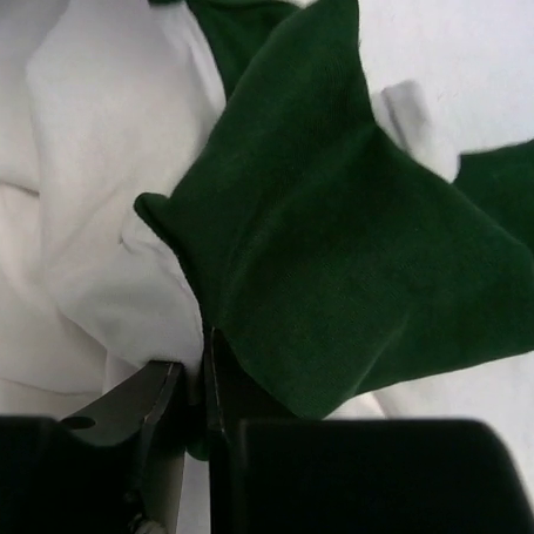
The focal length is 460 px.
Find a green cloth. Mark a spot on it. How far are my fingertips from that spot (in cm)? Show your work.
Where the fingertips would meet: at (197, 339), depth ≈ 14.9 cm
Green cloth: at (351, 272), depth ≈ 14.3 cm
Forward = object depth − fingertip depth = 14.3 − 14.9 = -0.6 cm
Right of the fingertips ≈ 4.8 cm
Down from the fingertips ≈ -2.1 cm
Distance = √(forward² + right² + down²) = √((-0.6)² + 4.8² + (-2.1)²) = 5.3 cm
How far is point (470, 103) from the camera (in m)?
0.200
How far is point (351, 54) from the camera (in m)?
0.131
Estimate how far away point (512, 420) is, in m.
0.197
